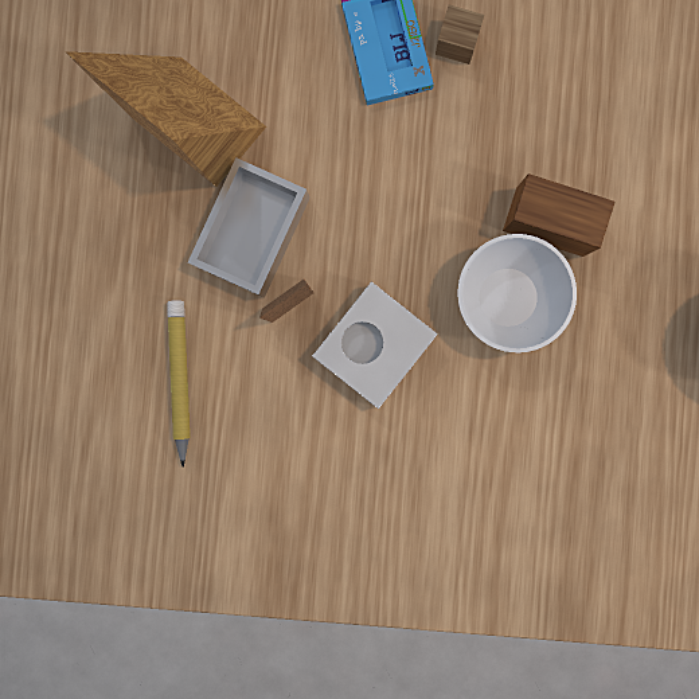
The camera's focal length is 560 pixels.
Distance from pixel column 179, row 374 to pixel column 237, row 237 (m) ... 0.128 m
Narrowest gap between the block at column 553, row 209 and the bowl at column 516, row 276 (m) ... 0.007 m
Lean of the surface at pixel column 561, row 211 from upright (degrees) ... 90 deg
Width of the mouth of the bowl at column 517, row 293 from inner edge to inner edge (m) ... 0.090 m
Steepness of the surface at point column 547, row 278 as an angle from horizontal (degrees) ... 49 deg
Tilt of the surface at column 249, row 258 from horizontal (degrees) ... 0 deg
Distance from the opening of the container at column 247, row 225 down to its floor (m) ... 0.019 m
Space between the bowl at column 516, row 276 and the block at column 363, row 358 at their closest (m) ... 0.025 m
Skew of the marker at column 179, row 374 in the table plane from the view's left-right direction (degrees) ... 87 deg
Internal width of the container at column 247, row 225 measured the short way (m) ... 0.054 m
